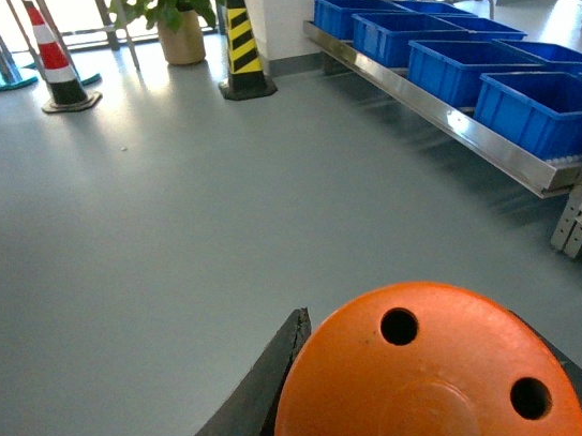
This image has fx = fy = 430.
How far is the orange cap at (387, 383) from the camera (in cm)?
6.6
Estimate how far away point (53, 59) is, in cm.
238.5
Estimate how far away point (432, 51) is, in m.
1.72
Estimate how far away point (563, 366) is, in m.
0.07
